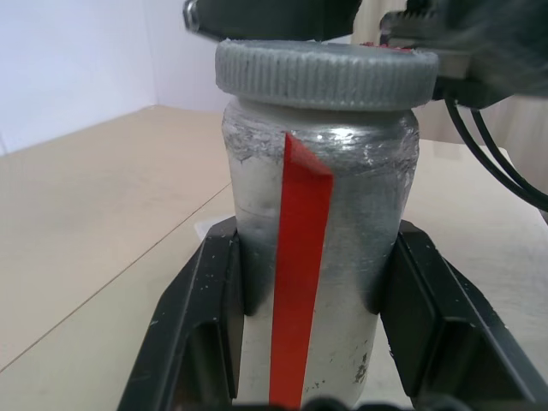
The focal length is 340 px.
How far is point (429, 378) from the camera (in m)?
0.07
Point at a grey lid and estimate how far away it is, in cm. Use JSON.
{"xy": [306, 74], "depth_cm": 5.7}
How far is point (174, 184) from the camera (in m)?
0.44
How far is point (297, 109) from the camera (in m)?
0.06
